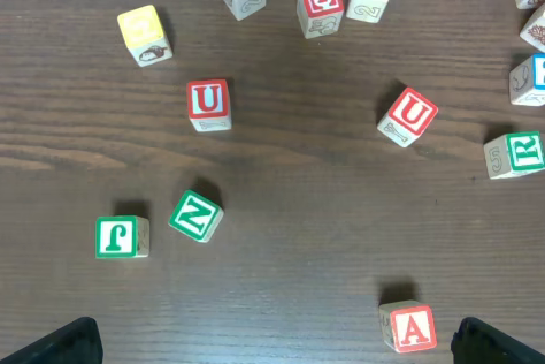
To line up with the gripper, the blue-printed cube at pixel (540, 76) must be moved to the left in this image.
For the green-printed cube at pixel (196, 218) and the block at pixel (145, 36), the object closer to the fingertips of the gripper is the green-printed cube.
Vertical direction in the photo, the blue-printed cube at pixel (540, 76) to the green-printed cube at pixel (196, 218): down.
